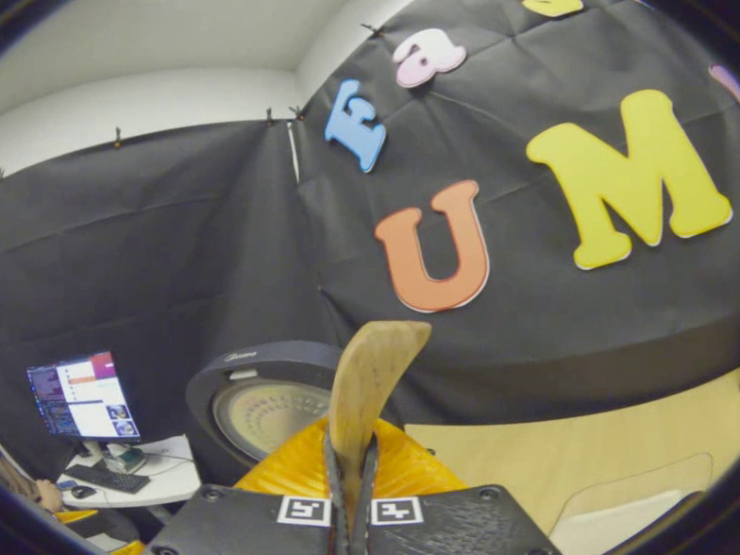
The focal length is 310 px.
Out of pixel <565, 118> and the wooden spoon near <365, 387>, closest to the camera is the wooden spoon near <365, 387>.
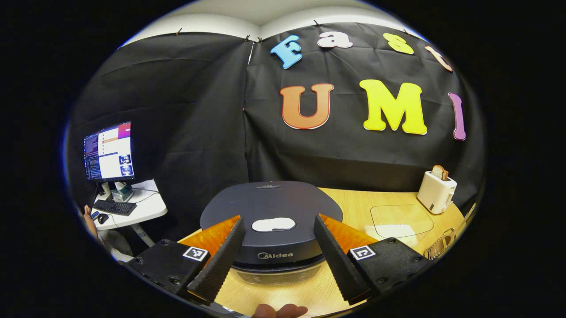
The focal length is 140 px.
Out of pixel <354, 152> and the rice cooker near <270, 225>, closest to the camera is the rice cooker near <270, 225>.
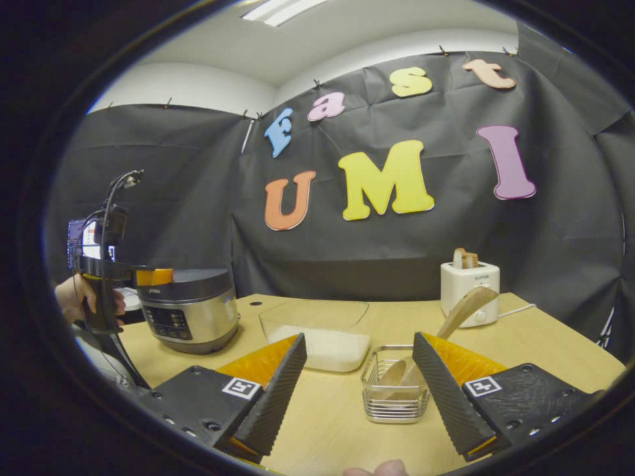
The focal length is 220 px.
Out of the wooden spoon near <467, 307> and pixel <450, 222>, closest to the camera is the wooden spoon near <467, 307>.
